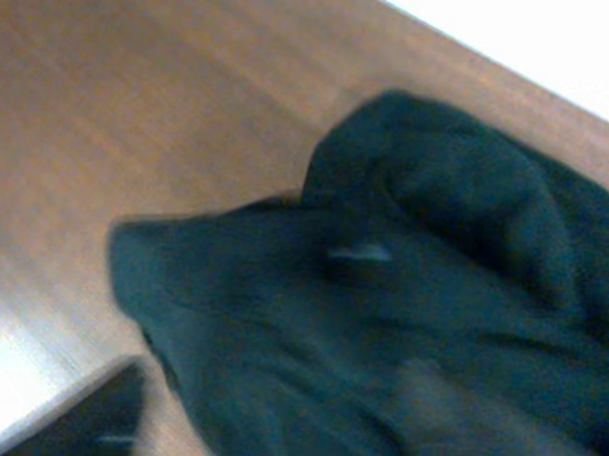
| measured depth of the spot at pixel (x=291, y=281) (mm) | 265 |
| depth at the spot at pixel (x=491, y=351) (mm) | 258 |
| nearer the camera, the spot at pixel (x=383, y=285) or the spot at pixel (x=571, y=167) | spot at pixel (x=383, y=285) |
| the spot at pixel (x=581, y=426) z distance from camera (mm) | 249 |
